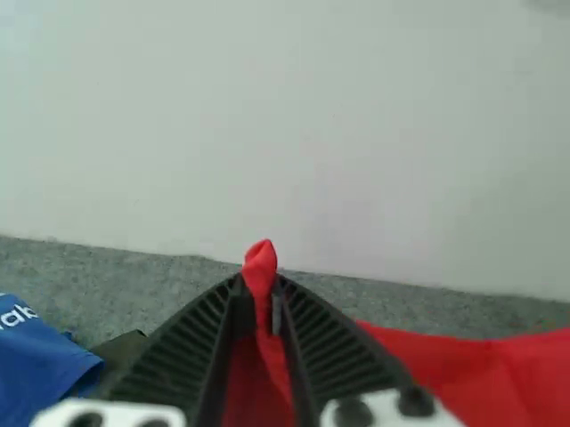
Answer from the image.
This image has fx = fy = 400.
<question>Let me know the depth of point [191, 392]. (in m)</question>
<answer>0.084 metres.</answer>
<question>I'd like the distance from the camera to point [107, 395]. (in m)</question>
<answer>0.081 metres.</answer>
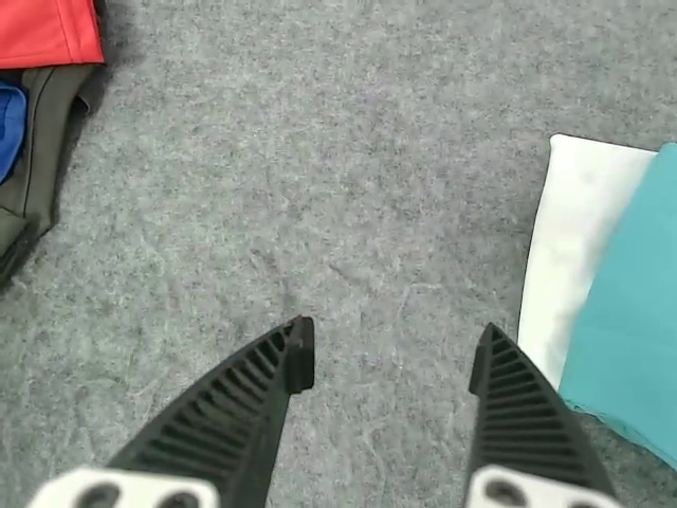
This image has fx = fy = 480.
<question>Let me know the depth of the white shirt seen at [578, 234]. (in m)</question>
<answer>0.243 metres.</answer>
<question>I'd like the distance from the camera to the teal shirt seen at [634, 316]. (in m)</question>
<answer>0.210 metres.</answer>
